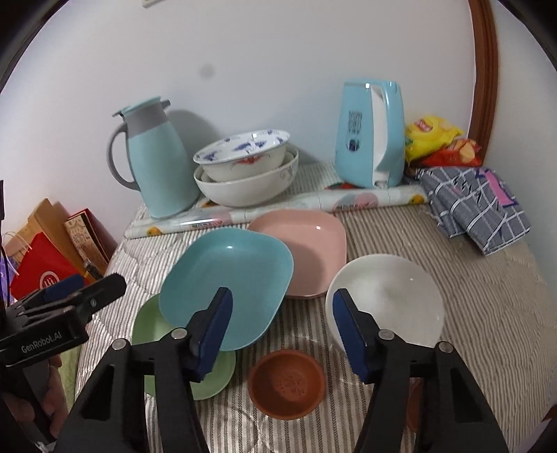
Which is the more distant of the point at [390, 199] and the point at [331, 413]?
the point at [390, 199]
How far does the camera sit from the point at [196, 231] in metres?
approx. 0.359 m
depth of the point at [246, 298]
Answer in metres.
approx. 0.220 m
